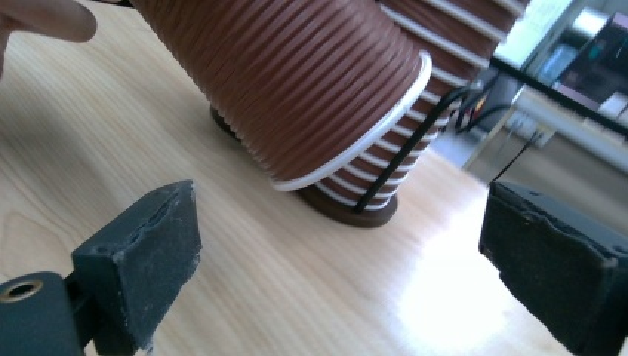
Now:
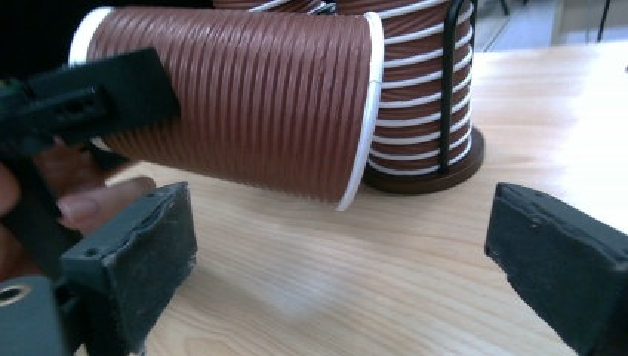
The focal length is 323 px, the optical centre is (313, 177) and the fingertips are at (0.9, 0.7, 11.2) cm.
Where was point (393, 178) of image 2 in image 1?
[316, 191]
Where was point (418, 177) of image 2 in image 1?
[335, 202]
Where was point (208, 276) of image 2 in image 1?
[81, 164]
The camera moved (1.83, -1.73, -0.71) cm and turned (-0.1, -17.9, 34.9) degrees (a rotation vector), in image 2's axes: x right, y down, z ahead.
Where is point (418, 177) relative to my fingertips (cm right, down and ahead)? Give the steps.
In image 1: (335, 202)
Lens distortion: small
Without the rotation = (335, 202) rotated by (0.1, 17.9, -34.9) degrees = (447, 153)
Parallax in x = 447 - 418 = 29 px
Pixels from centre = 447 - 313 = 134 px
Depth = (focal length * move right - pixels from centre * move ahead) / parallax = (323 * 1.83 - 134 * (-0.71)) / 29 = (591.09 - (-95.14)) / 29 = 686.23 / 29 = 23.7 cm
Right of the camera = (x - centre x) * depth / focal length = (418 - 313) * 23.7 / 323 = 7.7 cm
Down from the camera = (y - centre y) * depth / focal length = (177 - 177) * 23.7 / 323 = 0.0 cm
From the fingertips = (right, down, depth) - fingertips = (7.7, 0.0, 23.7) - (0.9, 0.7, 11.2) = (6.8, -0.7, 12.5) cm
Between the fingers? no
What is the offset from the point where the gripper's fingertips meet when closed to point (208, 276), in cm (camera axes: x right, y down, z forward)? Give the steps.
In image 1: (81, 164)
Lens distortion: small
Without the rotation = (81, 164) rotated by (0.1, 17.9, -34.9) degrees = (232, 254)
Parallax in x = 232 - 208 = 24 px
Pixels from centre = 232 - 313 = -81 px
Depth = (focal length * move right - pixels from centre * move ahead) / parallax = (323 * 1.83 - (-81) * (-0.71)) / 24 = (591.09 - 57.51) / 24 = 533.58 / 24 = 22.2 cm
Right of the camera = (x - centre x) * depth / focal length = (208 - 313) * 22.2 / 323 = -7.2 cm
Down from the camera = (y - centre y) * depth / focal length = (276 - 177) * 22.2 / 323 = 6.8 cm
From the fingertips = (right, down, depth) - fingertips = (-7.2, 6.8, 22.2) - (0.9, 0.7, 11.2) = (-8.1, 6.1, 11.0) cm
Between the fingers? no
